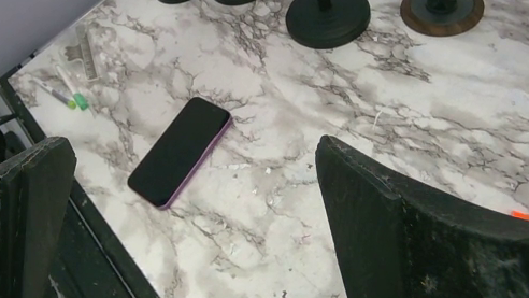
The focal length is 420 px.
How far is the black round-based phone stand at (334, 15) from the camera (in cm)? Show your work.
Actual size ≈ 11.0 cm
Endpoints: (287, 26), (369, 7)
Apparent size = sqrt((369 - 287)^2 + (26 - 7)^2) = 84 px
Distance from the camera = focal length * actual size / apparent size = 420 * 11.0 / 84 = 55.0 cm
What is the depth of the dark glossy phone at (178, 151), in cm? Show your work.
Actual size ≈ 14.5 cm
Endpoints: (144, 198), (213, 105)
Apparent size = sqrt((213 - 144)^2 + (198 - 105)^2) = 116 px
Distance from the camera = focal length * actual size / apparent size = 420 * 14.5 / 116 = 52.5 cm
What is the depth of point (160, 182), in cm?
50.8
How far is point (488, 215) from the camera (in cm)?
7.7
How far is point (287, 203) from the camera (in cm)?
45.0
